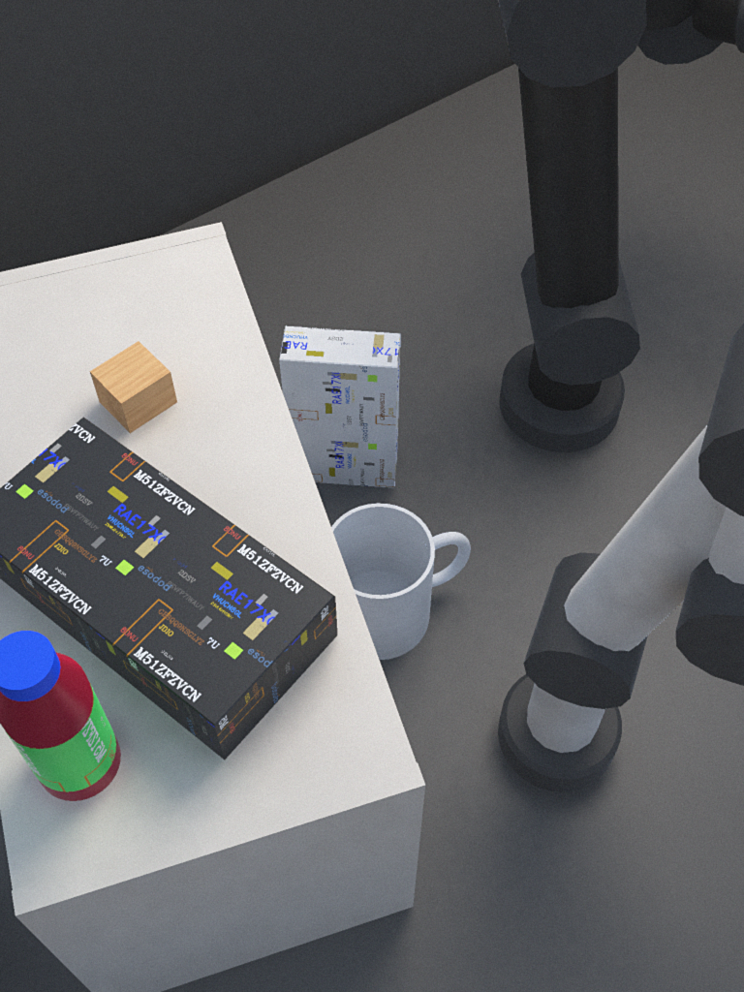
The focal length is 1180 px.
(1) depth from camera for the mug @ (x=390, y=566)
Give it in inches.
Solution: 38.9 in
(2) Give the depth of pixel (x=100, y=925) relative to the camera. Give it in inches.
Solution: 25.9 in
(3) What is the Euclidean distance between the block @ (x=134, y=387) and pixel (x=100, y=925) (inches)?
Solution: 12.7 in
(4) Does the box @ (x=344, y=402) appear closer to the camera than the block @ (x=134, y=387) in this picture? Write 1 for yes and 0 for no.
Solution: 0
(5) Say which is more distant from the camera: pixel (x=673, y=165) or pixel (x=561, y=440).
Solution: pixel (x=673, y=165)
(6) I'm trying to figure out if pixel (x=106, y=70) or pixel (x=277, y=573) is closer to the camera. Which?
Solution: pixel (x=277, y=573)
